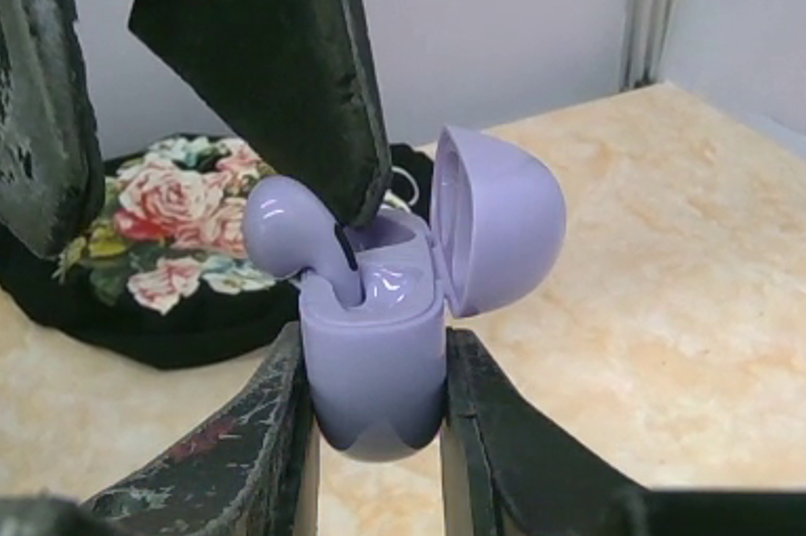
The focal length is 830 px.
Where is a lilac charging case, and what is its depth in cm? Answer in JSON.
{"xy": [489, 246], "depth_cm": 10.9}
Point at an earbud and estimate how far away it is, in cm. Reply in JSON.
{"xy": [293, 236], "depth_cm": 11.6}
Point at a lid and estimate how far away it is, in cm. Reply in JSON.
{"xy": [497, 204], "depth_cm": 11.1}
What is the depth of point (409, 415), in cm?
11.4
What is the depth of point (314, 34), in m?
0.134
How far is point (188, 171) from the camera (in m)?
0.655
